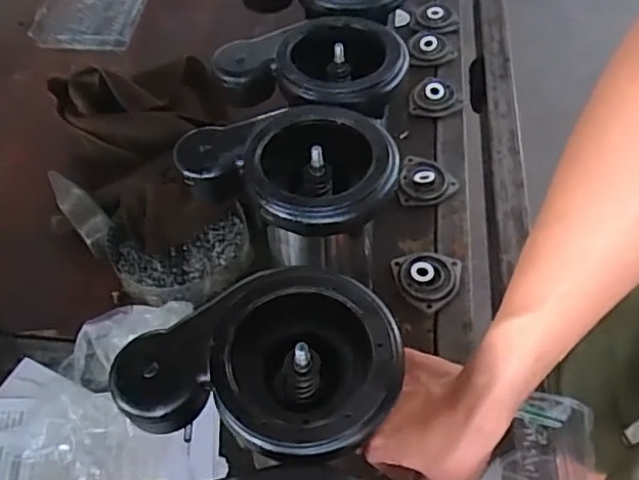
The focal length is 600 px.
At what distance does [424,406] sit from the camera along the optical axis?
16.20 inches

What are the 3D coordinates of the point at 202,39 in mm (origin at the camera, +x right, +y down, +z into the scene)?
(-172, -294, 877)

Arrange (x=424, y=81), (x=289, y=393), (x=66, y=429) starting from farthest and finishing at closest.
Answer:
(x=424, y=81) → (x=66, y=429) → (x=289, y=393)

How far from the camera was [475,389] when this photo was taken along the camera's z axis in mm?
371

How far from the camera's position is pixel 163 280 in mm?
606

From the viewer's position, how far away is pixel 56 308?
598 mm

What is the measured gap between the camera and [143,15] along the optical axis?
86.8 centimetres

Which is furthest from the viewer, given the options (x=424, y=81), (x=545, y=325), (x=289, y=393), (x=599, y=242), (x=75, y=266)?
(x=424, y=81)

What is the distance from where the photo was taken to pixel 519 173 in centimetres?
67.7

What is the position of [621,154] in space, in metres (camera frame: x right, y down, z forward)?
(0.144, -0.041, 0.284)

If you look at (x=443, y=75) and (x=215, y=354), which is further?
(x=443, y=75)

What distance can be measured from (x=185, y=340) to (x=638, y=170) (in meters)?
0.26

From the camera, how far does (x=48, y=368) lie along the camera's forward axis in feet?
1.84

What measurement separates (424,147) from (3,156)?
1.682ft

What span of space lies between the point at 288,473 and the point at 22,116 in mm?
631

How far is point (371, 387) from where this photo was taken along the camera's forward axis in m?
0.34

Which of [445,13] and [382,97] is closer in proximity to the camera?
[382,97]

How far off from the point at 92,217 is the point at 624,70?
20.54 inches

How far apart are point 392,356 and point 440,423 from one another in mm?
72

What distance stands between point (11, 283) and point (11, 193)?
13.1cm

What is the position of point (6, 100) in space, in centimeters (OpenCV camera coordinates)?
(-41.5, -18.5, 79.1)

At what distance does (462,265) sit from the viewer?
1.993ft

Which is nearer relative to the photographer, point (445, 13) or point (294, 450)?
point (294, 450)
